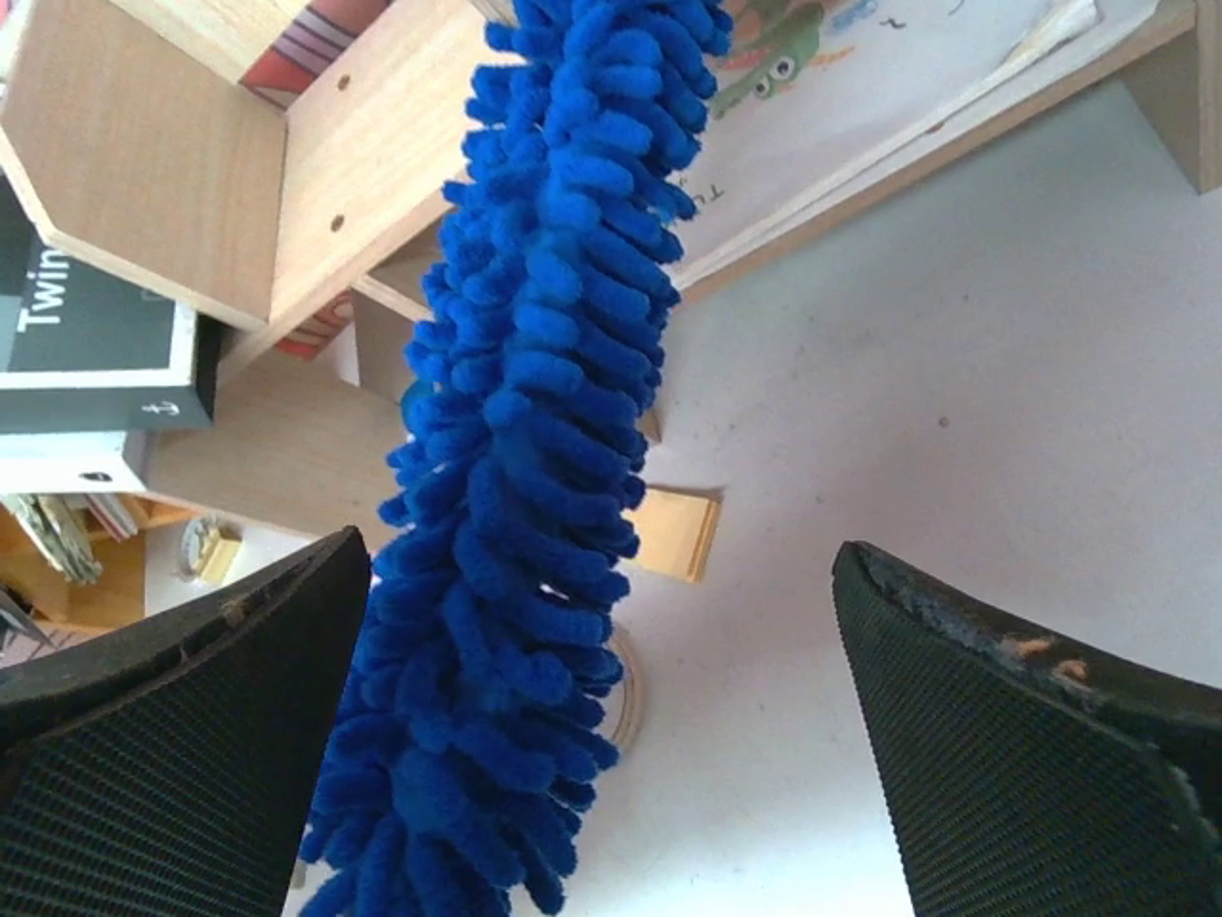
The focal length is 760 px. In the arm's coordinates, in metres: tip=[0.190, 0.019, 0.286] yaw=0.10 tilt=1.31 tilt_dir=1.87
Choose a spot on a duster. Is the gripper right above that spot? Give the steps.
Duster: pixel (535, 478)
Where the gripper would land: (952, 680)
Gap right in the picture ≈ -0.018 m
Gap up in the picture ≈ 0.020 m
Picture right, in the arm's axes = (cos(yaw), sin(yaw)) = (cos(0.10), sin(0.10)) = (0.995, 0.100)
Picture up, in the arm's axes = (-sin(yaw), cos(yaw)) = (-0.100, 0.995)
Move = gap right × picture right + gap up × picture up = -0.018 × (0.995, 0.100) + 0.020 × (-0.100, 0.995) = (-0.020, 0.018) m
Target = tip + move = (0.190, 0.019) + (-0.020, 0.018) = (0.170, 0.037) m
Distance to move = √((-0.020)² + 0.018²) = 0.027 m
Lined up (within 0.02 m)? 0.027 ≥ 0.02, so no
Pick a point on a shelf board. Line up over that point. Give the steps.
Shelf board: pixel (363, 172)
Where the gripper would land: (952, 680)
Gap right in the picture ≈ -0.160 m
Gap up in the picture ≈ 0.205 m
Picture right, in the arm's axes = (cos(yaw), sin(yaw)) = (cos(0.10), sin(0.10)) = (0.995, 0.100)
Picture up, in the arm's axes = (-sin(yaw), cos(yaw)) = (-0.100, 0.995)
Move = gap right × picture right + gap up × picture up = -0.160 × (0.995, 0.100) + 0.205 × (-0.100, 0.995) = (-0.180, 0.188) m
Target = tip + move = (0.190, 0.019) + (-0.180, 0.188) = (0.010, 0.207) m
Distance to move = √((-0.180)² + 0.188²) = 0.260 m
Lined up before the move (within 0.02 m)? 0.260 ≥ 0.02, so no
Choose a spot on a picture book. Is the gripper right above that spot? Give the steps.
Picture book: pixel (860, 77)
Where the gripper would land: (952, 680)
Gap right in the picture ≈ 0.030 m (measured parallel to the ground, though from here the point appears left of the landing spot)
Gap up in the picture ≈ 0.237 m
Picture right, in the arm's axes = (cos(yaw), sin(yaw)) = (cos(0.10), sin(0.10)) = (0.995, 0.100)
Picture up, in the arm's axes = (-sin(yaw), cos(yaw)) = (-0.100, 0.995)
Move = gap right × picture right + gap up × picture up = 0.030 × (0.995, 0.100) + 0.237 × (-0.100, 0.995) = (0.006, 0.239) m
Target = tip + move = (0.190, 0.019) + (0.006, 0.239) = (0.196, 0.258) m
Distance to move = √(0.006² + 0.239²) = 0.239 m
Lined up (within 0.02 m)? 0.239 ≥ 0.02, so no
